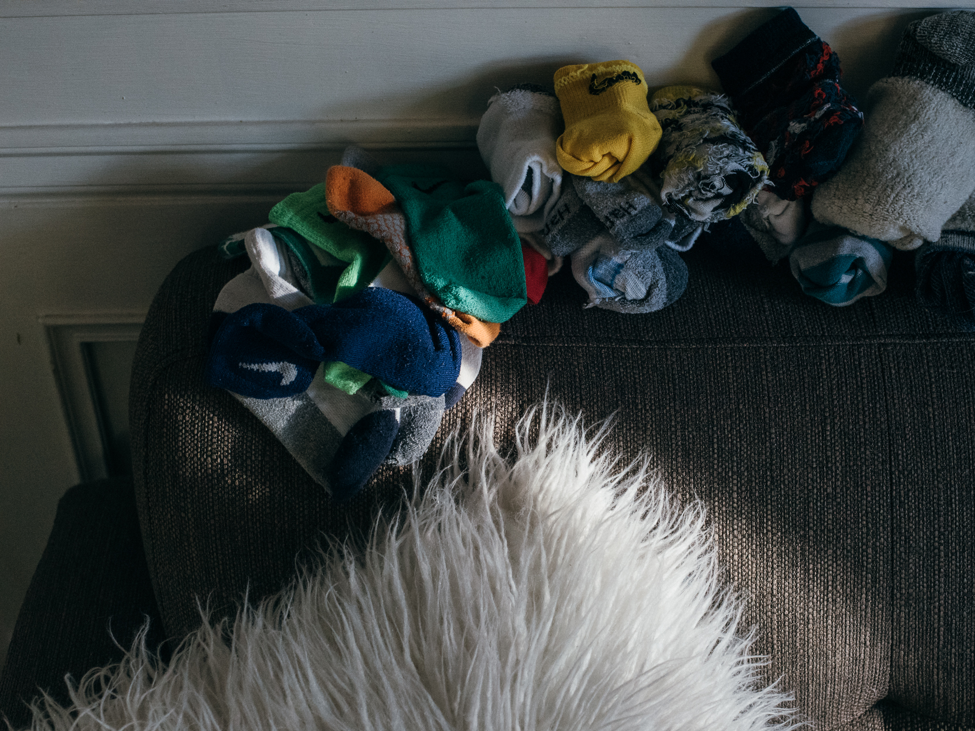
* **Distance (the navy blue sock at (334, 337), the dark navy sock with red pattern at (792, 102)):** 35 cm
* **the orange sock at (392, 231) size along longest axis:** 16 cm
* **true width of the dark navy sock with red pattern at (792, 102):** 7 cm
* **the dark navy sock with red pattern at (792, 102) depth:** 59 cm
